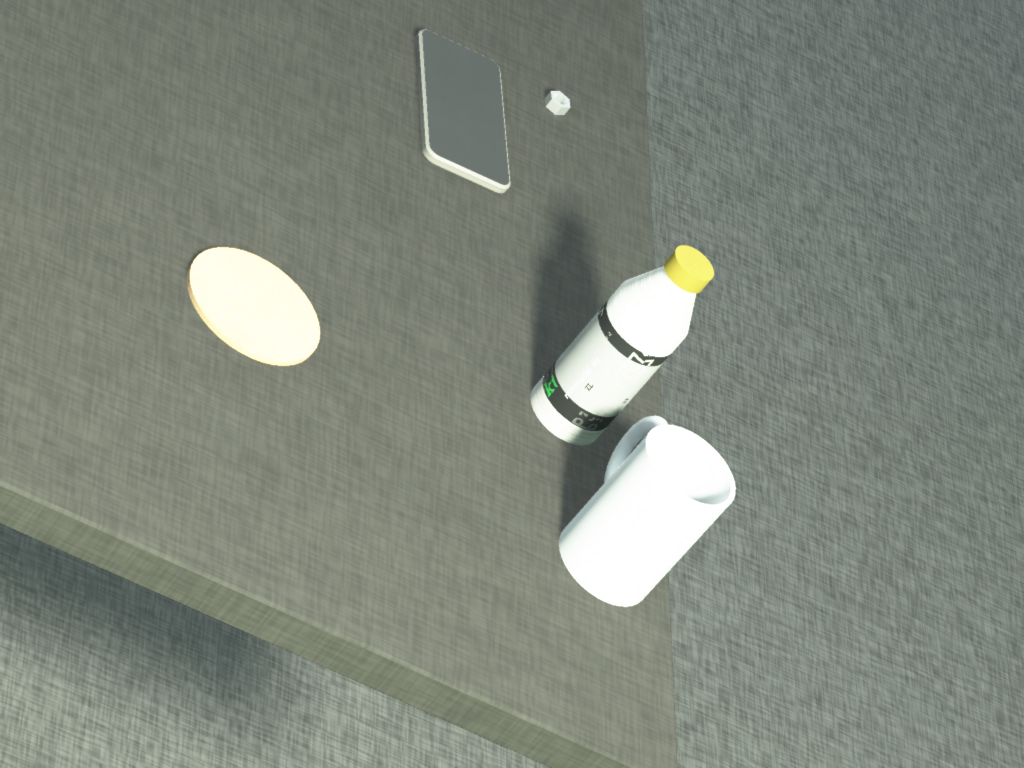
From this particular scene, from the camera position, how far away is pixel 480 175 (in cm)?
281.5

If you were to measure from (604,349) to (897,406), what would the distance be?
1659 mm

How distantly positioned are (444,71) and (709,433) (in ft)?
3.933

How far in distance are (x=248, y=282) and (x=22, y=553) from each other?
80.7 centimetres

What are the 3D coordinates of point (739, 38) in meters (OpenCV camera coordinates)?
(0.257, -0.391, 4.590)

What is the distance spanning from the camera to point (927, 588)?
13.306 feet

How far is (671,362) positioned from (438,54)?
3.990 feet

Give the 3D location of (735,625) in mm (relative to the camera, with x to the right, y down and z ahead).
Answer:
(211, 228, 3829)

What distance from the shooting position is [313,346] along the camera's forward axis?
2581 mm

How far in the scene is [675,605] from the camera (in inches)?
149.45

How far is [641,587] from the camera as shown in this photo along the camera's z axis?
8.460 ft

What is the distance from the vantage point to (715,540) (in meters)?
3.903

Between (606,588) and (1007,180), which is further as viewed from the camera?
(1007,180)

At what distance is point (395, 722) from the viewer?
3456 millimetres

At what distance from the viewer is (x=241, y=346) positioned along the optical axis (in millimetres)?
2538

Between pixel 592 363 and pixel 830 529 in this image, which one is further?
pixel 830 529

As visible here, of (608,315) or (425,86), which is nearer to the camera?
(608,315)
